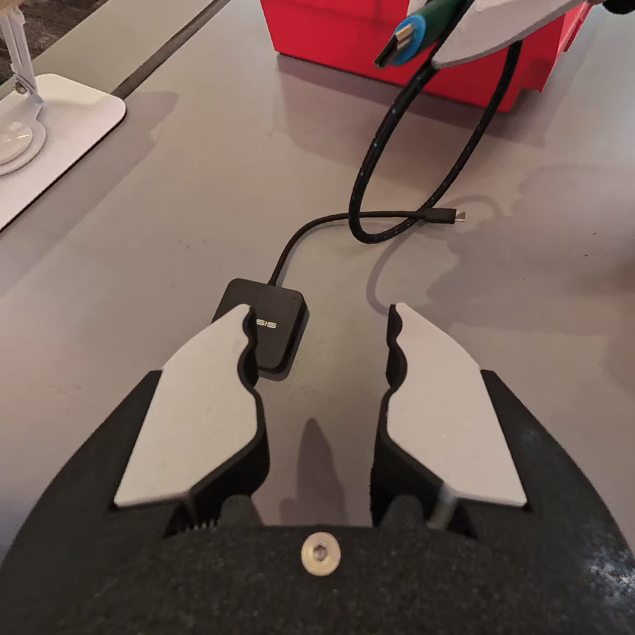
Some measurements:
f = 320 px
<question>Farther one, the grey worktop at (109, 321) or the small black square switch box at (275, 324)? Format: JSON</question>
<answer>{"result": "grey worktop"}</answer>
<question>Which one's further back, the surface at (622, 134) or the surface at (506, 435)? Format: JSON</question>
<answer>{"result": "surface at (622, 134)"}</answer>
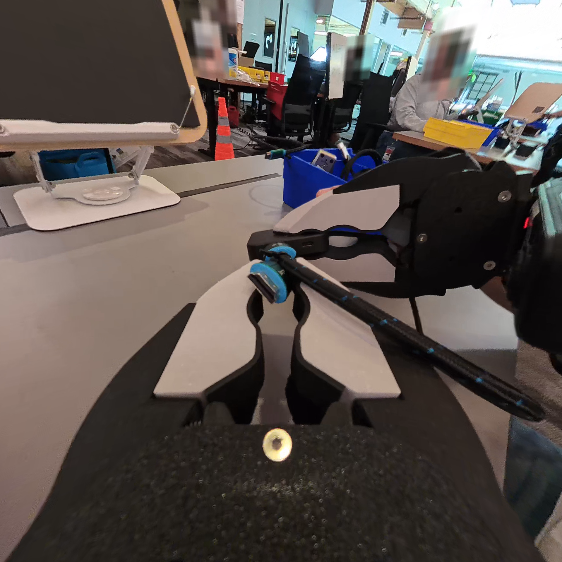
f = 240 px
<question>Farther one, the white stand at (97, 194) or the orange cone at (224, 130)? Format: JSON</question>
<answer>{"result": "orange cone"}</answer>
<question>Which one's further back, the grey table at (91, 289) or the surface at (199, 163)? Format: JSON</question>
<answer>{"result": "surface at (199, 163)"}</answer>
